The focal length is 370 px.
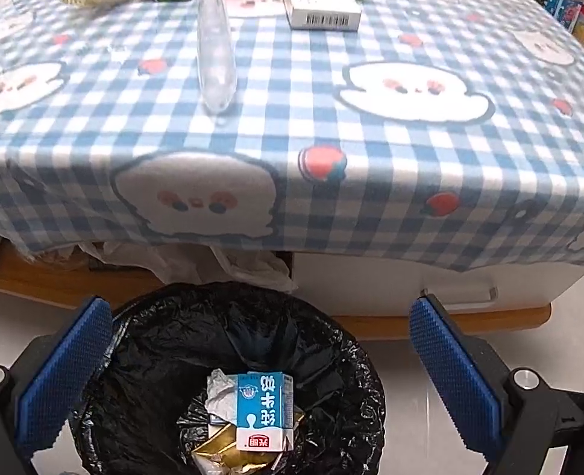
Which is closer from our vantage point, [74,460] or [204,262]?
[204,262]

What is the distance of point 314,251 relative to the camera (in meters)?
0.27

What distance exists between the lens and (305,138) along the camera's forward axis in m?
0.21

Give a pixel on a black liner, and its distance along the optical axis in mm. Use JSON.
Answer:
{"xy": [352, 346], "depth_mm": 345}

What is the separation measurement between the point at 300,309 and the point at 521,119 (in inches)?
10.41

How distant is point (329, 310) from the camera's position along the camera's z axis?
436 millimetres

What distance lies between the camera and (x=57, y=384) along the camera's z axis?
0.07 metres

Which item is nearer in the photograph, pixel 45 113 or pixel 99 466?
pixel 45 113

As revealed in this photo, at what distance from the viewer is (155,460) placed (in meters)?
0.35

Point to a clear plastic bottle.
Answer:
(216, 44)

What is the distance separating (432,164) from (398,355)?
47.8cm

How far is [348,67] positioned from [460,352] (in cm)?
23.0

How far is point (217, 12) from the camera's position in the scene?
0.952 ft

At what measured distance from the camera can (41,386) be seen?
0.06 metres

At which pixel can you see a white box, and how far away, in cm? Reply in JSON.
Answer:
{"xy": [321, 2], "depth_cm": 27.5}

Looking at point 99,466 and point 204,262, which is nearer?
point 99,466

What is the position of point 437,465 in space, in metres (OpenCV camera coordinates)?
(0.241, 0.377, 0.493)

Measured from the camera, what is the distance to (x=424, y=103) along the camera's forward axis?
0.24 m

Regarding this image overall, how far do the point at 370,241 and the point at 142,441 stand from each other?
330 mm

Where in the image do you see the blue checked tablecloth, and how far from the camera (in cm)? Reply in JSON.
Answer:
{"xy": [375, 166], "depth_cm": 20.0}

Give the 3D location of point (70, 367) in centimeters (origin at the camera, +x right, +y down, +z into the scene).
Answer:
(-5.5, 3.5, 7.8)
